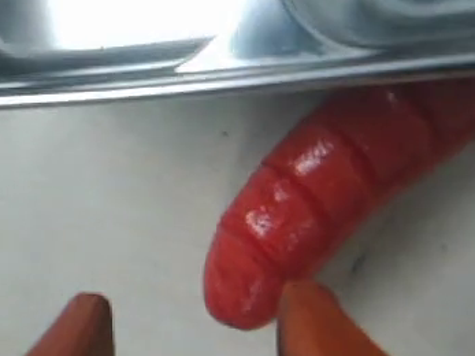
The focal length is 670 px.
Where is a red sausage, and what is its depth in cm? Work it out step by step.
Position in the image: (348, 182)
Opposite edges: (303, 120), (377, 207)
Size in the image = √((377 − 303)² + (207 − 120)²) = 114 px
Actual size ≈ 2.5 cm
Distance from the camera = focal length × actual size / size in the image = 670 × 2.5 / 114 = 14.7 cm
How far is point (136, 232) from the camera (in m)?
0.201
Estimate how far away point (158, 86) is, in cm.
12.4
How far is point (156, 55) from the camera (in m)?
0.189
